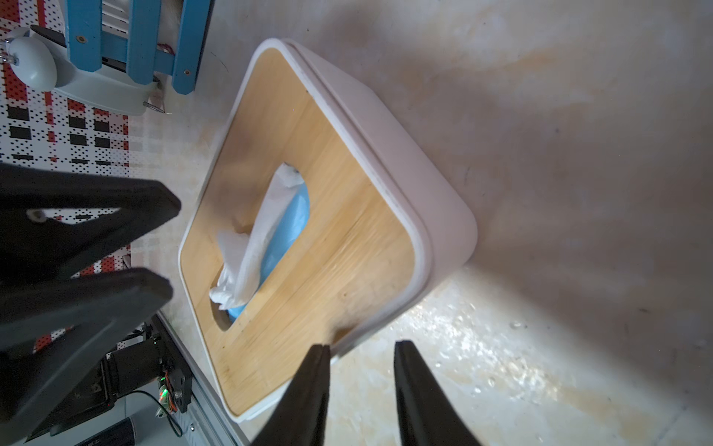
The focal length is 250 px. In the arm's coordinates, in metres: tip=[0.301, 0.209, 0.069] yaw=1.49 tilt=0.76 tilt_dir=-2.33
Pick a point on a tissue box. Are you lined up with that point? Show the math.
Tissue box: pixel (390, 233)
Spot straight below the gripper: (422, 313)
Offset right in the image ≈ 0.014 m (as if seen from straight overhead; perspective puts the point's pixel left of the landing spot)
Offset up in the image ≈ 0.046 m
Image right, in the arm's axes = (cos(yaw), sin(yaw)) = (cos(1.49), sin(1.49)) = (0.081, 0.997)
Image up, in the arm's axes = (-sin(yaw), cos(yaw)) = (-0.997, 0.081)
Move = offset right * image right + offset up * image up = 0.014 * (0.081, 0.997) + 0.046 * (-0.997, 0.081) = (-0.045, 0.018) m
Target = tip + move = (0.301, 0.209) + (-0.045, 0.018) = (0.256, 0.227) m
Length of the move = sqrt((-0.045)^2 + 0.018^2) = 0.048 m
Lined up (within 0.02 m)? 0.048 >= 0.02, so no
